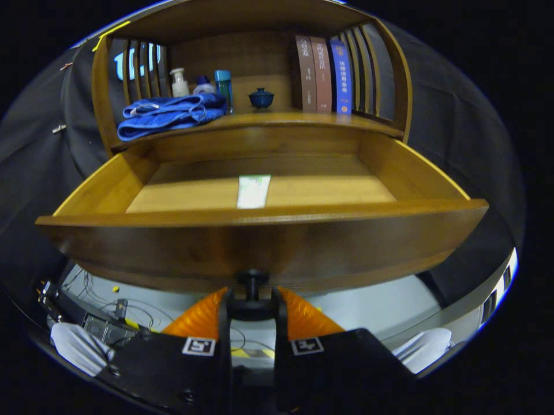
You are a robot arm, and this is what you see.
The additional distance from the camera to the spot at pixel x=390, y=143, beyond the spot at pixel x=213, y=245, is 170 mm.
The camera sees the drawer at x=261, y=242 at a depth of 108 mm.
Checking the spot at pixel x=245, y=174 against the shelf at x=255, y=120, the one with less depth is the shelf at x=255, y=120.
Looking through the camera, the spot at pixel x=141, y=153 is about 301 mm away.
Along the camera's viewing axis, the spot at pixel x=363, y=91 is 353 mm out.
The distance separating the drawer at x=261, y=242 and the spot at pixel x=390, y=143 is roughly 315 mm.
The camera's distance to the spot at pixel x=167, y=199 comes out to 285 mm.
